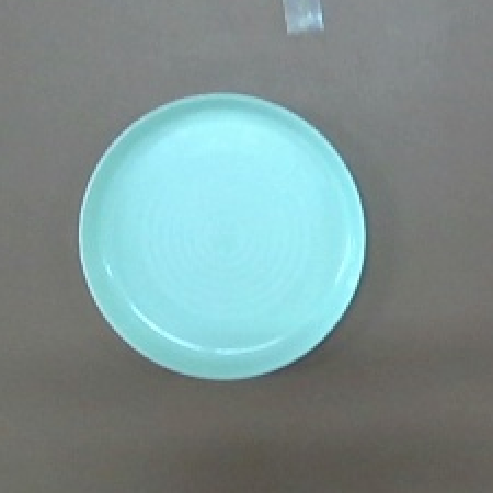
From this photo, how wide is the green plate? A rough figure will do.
Approximately 19 cm
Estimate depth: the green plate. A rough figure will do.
Approximately 56 cm
